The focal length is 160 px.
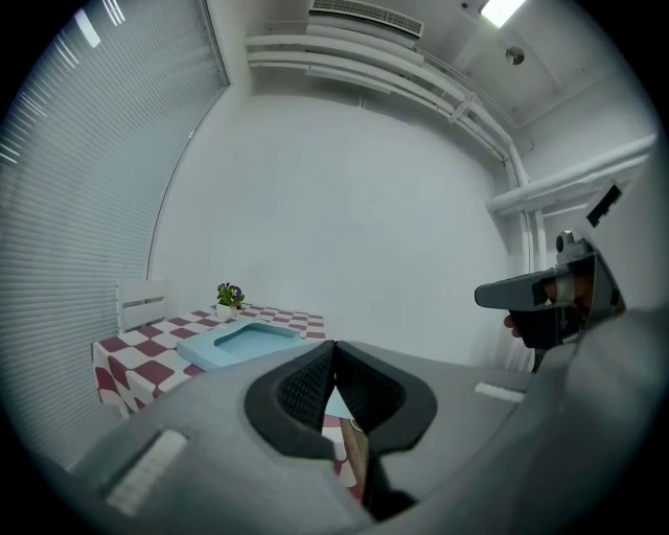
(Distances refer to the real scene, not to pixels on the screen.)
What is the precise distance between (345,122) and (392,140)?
43.5cm

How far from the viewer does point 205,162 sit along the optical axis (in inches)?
33.81

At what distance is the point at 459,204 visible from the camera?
1179 millimetres

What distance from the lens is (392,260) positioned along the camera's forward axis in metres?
1.053

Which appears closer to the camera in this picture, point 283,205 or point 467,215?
point 283,205

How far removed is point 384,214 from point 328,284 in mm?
627

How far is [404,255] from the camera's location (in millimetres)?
1067

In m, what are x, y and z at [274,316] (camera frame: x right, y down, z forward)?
(-0.313, 0.267, 0.787)

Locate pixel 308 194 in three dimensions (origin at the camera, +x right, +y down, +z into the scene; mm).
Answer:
(-163, -478, 994)

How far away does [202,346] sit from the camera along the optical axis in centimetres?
28.9

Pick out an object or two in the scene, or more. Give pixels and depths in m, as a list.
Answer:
- pale blue slab (243, 342): 0.436 m

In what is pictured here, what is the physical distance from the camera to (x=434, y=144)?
3.875ft

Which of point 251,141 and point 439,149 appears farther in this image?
point 439,149

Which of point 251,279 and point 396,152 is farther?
point 396,152

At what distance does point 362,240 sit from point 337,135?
896 millimetres

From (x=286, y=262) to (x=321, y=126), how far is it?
3.727 feet

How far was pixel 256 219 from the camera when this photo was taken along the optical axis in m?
0.939

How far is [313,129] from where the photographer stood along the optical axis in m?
1.022
